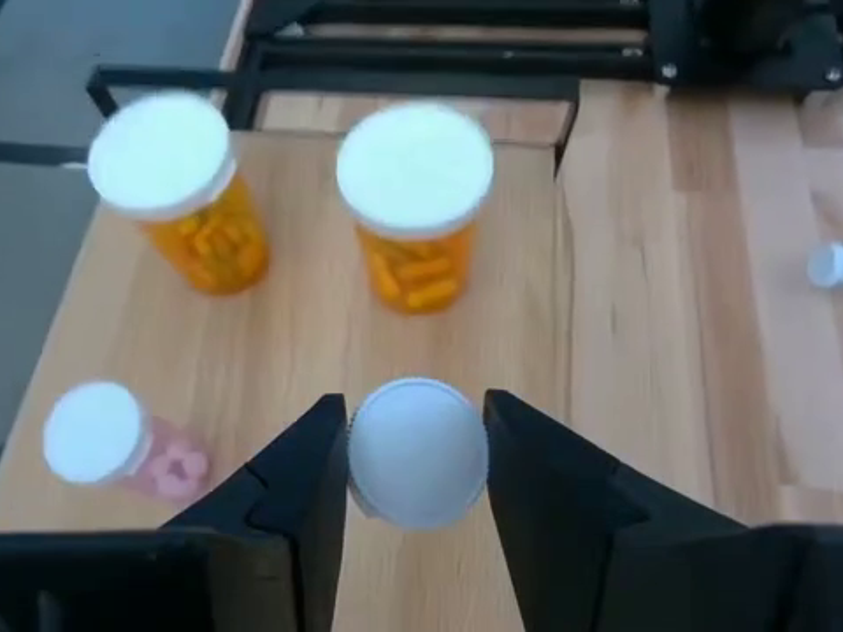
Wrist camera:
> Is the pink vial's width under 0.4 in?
no
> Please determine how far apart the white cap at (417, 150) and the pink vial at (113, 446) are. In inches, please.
5 in
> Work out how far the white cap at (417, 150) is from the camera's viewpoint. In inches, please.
6 in
